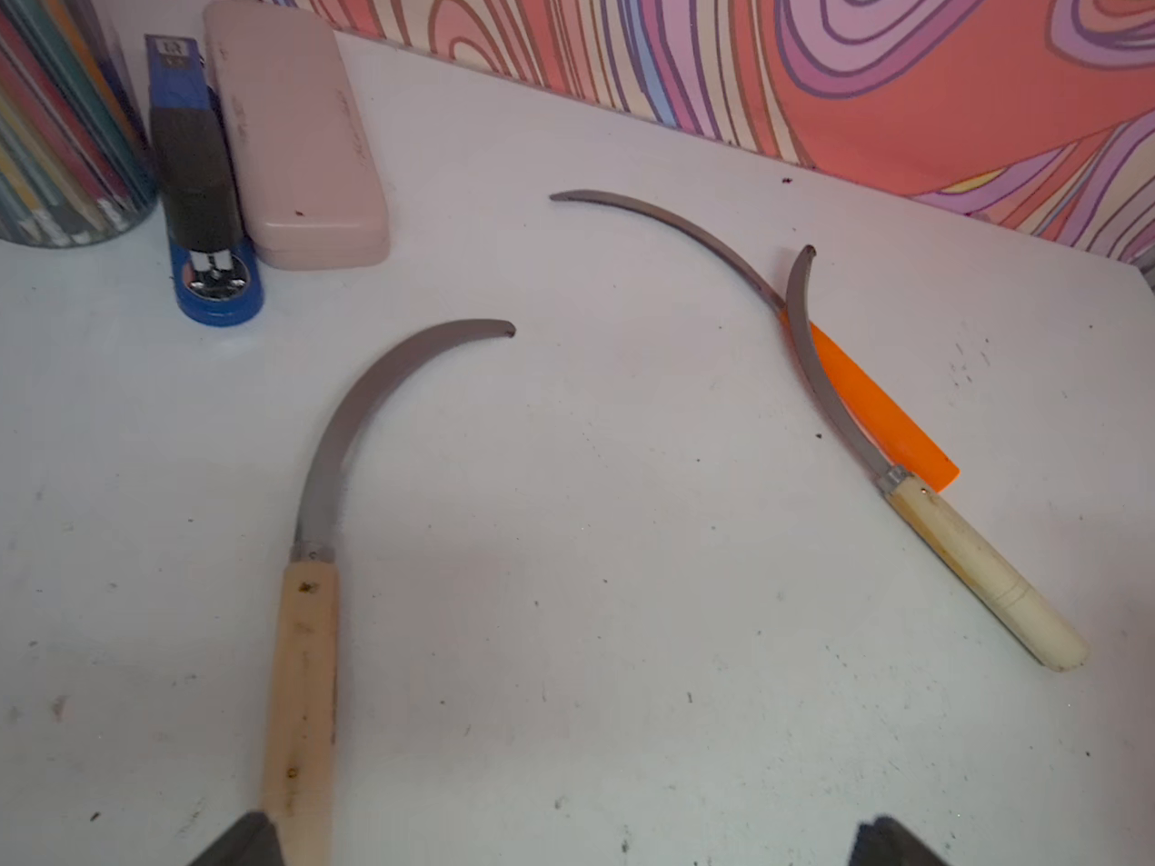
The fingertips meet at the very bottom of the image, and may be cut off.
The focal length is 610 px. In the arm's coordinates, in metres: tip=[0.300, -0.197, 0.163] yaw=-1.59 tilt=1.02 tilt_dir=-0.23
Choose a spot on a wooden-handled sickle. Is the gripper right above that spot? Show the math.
Wooden-handled sickle: pixel (302, 714)
Spot straight below the gripper: (423, 864)
Error right in the image ≈ -0.049 m
Error up in the image ≈ 0.042 m
Image right, in the arm's axes = (cos(yaw), sin(yaw)) = (cos(-1.59), sin(-1.59)) = (-0.019, -1.000)
Image up, in the arm's axes = (-sin(yaw), cos(yaw)) = (1.000, -0.019)
Move = error right · image right + error up · image up = -0.049 · (-0.019, -1.000) + 0.042 · (1.000, -0.019) = (0.043, 0.048) m
Target = tip + move = (0.300, -0.197) + (0.043, 0.048) = (0.343, -0.149) m
Distance to move = √(0.043² + 0.048²) = 0.064 m
Lined up (within 0.02 m)? 0.064 ≥ 0.02, so no
